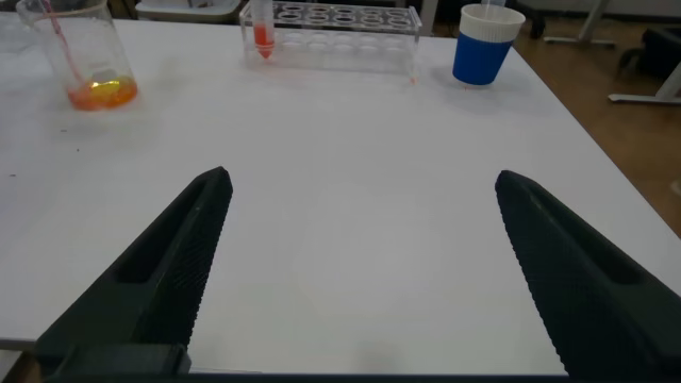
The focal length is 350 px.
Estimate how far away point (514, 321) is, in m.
0.240
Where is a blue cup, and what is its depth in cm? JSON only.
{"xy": [491, 25], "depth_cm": 41.3}
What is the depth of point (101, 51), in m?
0.375
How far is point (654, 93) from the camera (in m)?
2.112
